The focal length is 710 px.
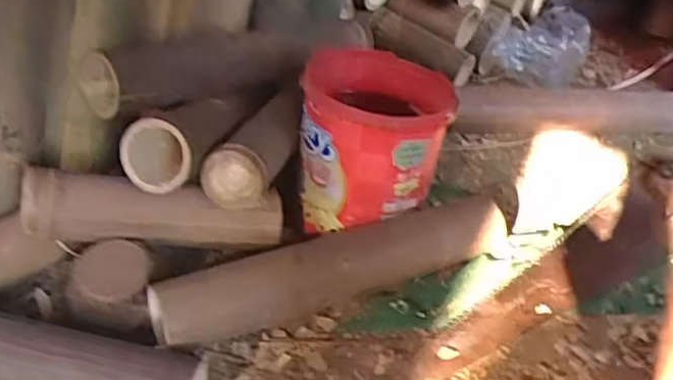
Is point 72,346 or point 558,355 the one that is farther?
point 558,355

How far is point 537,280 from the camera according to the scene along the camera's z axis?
65.9 centimetres

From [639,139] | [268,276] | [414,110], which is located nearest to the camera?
[268,276]

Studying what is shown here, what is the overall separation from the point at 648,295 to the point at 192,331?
0.42 metres

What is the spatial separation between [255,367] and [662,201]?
1.603 ft

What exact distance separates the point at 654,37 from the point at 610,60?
0.12 meters

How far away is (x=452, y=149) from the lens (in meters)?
0.86

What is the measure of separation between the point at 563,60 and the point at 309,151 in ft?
1.54

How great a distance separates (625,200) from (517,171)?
0.401ft

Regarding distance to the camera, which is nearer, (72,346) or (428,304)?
(72,346)

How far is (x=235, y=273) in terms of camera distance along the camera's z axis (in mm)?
554

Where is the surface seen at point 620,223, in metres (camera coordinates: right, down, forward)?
(0.298, 0.035, 0.746)

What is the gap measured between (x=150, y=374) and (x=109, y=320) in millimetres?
93

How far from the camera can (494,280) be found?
26.11 inches

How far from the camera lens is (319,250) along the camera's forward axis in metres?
0.59

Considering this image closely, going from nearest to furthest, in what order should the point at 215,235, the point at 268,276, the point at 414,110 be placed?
the point at 268,276, the point at 215,235, the point at 414,110

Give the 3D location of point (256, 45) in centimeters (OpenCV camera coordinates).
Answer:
(-8.3, -15.0, 74.4)

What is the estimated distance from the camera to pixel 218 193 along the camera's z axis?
0.61 m

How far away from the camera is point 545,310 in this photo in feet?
2.03

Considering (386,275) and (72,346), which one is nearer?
(72,346)

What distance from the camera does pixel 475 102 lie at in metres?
0.87

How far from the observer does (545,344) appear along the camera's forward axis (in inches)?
24.54

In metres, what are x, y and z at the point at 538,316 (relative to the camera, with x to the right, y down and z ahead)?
(0.175, 0.109, 0.615)
